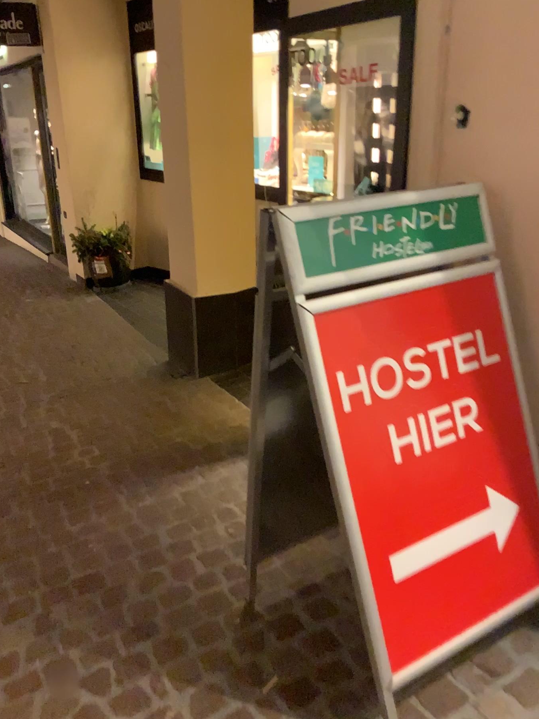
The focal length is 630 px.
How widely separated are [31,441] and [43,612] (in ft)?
4.36

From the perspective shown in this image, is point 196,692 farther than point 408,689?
Yes

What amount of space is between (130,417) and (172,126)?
60.0 inches

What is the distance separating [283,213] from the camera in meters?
1.29

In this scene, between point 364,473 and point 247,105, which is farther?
point 247,105

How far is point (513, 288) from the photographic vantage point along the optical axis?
1.65 m

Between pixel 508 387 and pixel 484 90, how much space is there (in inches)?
29.7

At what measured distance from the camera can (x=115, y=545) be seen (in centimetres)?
223

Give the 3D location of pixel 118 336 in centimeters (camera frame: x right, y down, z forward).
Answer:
(-112, -17, 471)

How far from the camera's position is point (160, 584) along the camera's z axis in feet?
6.60

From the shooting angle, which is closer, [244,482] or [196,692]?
[196,692]

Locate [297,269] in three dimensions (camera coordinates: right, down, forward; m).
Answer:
(0.06, -0.18, 1.30)

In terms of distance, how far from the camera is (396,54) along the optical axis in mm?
1882

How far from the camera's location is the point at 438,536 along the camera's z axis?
1.46 metres

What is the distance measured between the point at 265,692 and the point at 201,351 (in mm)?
2313

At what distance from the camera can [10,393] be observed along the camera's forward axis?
147 inches

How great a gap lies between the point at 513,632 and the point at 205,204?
2526mm

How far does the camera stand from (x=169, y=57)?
317 cm

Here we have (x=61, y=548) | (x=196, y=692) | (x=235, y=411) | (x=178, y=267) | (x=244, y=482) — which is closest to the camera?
(x=196, y=692)

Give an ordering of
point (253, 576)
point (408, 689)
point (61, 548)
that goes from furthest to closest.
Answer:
point (61, 548) → point (253, 576) → point (408, 689)

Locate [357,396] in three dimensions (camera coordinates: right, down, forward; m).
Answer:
(0.19, 0.08, 1.36)

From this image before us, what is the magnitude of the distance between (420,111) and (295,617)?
1491 millimetres

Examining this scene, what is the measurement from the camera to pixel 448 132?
68.8 inches
